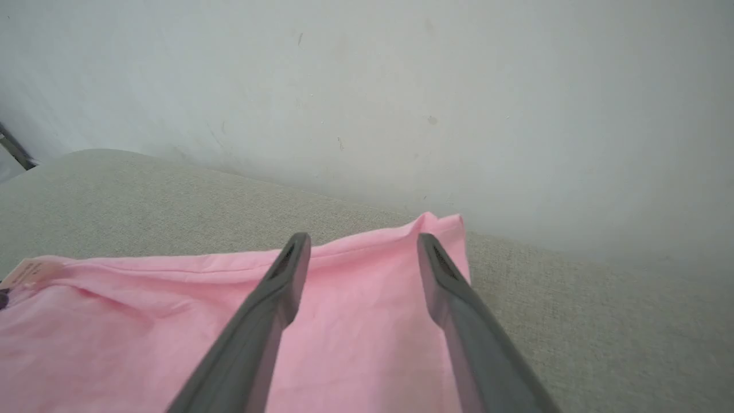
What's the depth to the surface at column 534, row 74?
23.4cm.
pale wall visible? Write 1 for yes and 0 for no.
1
